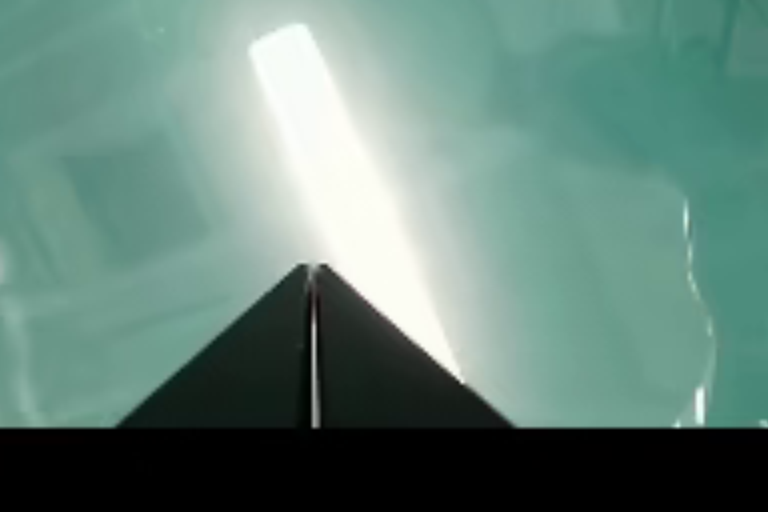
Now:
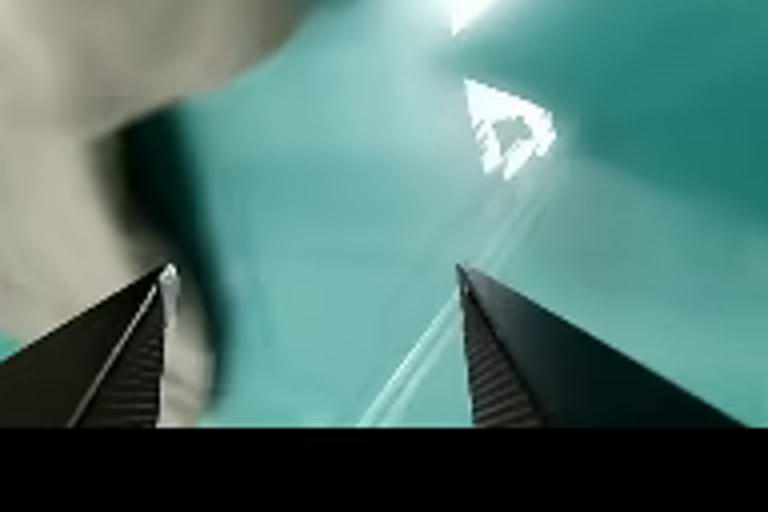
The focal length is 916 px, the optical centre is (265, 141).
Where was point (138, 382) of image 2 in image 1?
on the gripper
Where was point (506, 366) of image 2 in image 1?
on the gripper
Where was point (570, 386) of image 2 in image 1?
on the gripper
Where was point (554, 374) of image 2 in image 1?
on the gripper
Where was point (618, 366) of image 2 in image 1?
on the gripper
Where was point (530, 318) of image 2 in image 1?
on the gripper
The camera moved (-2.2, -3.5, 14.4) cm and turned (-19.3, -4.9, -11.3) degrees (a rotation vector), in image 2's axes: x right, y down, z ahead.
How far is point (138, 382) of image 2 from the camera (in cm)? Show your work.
In image 1: it moves with the camera, so can't triangulate
Estimated depth ≈ 14.7 cm
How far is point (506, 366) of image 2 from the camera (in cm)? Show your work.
In image 1: it moves with the camera, so can't triangulate
Estimated depth ≈ 13.6 cm
